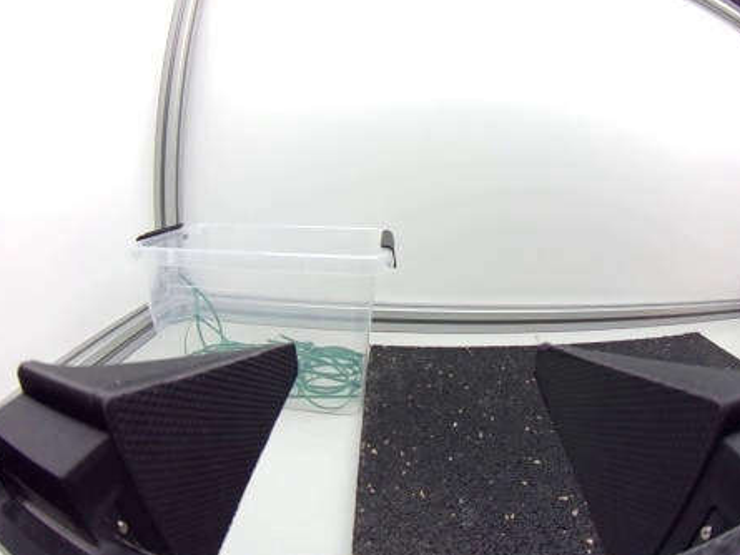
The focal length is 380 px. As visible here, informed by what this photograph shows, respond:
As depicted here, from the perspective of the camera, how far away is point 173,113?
541 millimetres

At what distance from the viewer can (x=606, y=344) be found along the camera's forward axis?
19.84 inches

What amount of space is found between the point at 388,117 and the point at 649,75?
0.529 meters

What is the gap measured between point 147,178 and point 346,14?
435mm

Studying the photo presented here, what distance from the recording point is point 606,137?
1.793ft

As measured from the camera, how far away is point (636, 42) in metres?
0.487

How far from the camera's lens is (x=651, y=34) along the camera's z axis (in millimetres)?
477

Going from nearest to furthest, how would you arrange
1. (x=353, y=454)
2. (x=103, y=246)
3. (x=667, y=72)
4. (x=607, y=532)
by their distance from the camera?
1. (x=607, y=532)
2. (x=353, y=454)
3. (x=103, y=246)
4. (x=667, y=72)

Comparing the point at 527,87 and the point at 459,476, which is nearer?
the point at 459,476

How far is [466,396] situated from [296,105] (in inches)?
19.92

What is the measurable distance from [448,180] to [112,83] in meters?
0.559

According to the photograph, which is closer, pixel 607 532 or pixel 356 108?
pixel 607 532

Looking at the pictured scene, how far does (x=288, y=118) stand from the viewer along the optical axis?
1.891ft

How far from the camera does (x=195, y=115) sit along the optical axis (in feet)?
1.907

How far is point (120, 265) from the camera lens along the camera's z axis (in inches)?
19.46

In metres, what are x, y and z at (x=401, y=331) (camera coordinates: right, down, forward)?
(0.050, 0.088, 0.607)

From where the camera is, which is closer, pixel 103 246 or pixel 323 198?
pixel 103 246

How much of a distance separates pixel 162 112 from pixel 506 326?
0.697 m

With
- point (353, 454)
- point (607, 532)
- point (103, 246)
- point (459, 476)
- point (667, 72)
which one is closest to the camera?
point (607, 532)

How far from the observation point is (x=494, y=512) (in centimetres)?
23.3

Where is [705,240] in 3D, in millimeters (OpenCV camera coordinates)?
(726, -69, 577)

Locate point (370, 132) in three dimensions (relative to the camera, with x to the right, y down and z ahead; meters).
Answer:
(-0.004, -0.233, 0.576)

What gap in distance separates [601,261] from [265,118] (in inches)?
25.77
